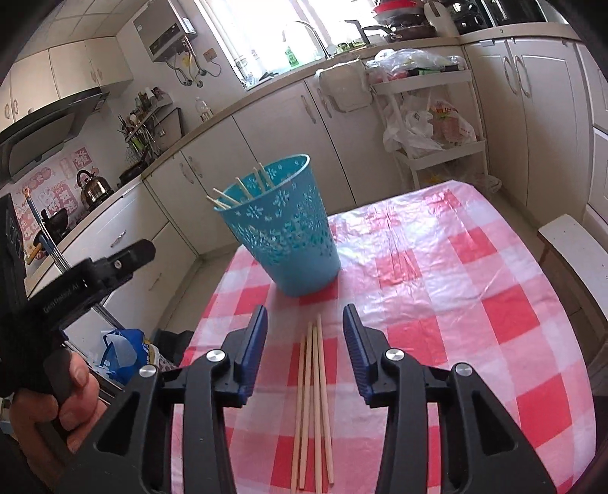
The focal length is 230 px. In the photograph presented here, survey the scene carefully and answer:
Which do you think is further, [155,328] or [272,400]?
[155,328]

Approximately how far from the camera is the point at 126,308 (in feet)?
3.022

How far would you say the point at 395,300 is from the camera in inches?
9.81

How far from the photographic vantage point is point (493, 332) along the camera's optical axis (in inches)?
6.29

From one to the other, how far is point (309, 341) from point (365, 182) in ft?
3.143

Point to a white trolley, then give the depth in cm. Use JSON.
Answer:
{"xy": [440, 154], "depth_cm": 66.4}

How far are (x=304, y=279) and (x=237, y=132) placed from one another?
952mm

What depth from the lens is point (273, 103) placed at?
2.820 ft

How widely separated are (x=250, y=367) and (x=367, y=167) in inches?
41.95

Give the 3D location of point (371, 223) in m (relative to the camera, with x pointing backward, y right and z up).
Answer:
(-0.377, 0.109, 0.052)

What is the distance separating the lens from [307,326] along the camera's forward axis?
10.85 inches

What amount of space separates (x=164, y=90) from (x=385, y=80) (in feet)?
5.361

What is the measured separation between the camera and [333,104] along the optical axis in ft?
2.638

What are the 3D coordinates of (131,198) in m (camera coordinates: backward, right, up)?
(-1.065, -1.023, 0.329)

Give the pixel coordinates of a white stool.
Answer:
(570, 243)

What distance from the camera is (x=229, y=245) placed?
143.7 centimetres

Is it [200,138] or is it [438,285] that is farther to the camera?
[200,138]

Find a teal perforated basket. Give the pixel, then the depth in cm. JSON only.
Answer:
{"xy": [285, 236], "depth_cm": 25.0}

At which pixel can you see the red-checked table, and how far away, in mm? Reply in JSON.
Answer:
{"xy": [456, 304], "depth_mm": 206}

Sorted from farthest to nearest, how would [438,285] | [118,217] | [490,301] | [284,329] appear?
[118,217] > [284,329] > [438,285] > [490,301]

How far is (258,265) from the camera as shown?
42.1 cm
